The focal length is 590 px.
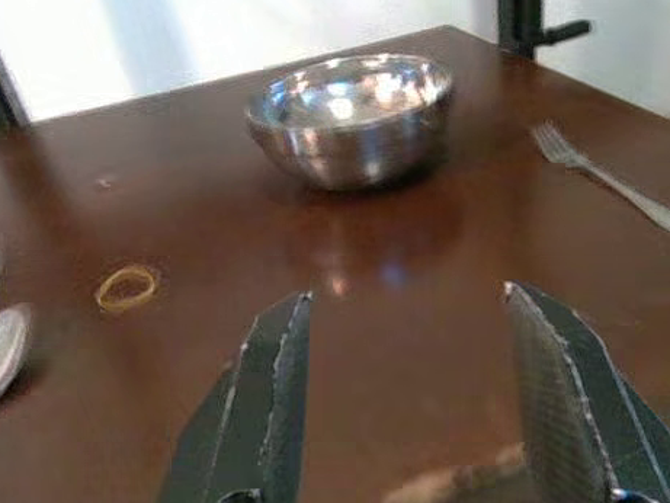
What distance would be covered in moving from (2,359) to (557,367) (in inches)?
12.20

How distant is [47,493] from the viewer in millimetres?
254

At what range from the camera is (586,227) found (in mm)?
350

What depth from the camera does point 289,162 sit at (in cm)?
39.2

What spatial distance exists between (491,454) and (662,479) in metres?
0.181

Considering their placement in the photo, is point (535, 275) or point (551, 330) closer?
point (551, 330)

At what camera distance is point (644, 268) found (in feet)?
1.012

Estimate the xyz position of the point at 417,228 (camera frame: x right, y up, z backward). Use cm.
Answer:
(5.5, 1.5, -38.5)

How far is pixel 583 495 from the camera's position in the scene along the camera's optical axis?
0.071 meters

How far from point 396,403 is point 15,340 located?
20.9cm

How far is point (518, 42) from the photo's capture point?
0.943 m

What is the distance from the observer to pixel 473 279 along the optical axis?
0.332 metres

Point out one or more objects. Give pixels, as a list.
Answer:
- small tan rubber band (127,285)

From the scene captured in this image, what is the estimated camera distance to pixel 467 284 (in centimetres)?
32.9

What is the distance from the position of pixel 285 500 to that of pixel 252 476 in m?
0.012

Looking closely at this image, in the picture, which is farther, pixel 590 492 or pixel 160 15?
pixel 160 15

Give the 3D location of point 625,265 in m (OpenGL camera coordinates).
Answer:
(0.160, -0.008, -0.314)

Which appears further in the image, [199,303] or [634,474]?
[199,303]
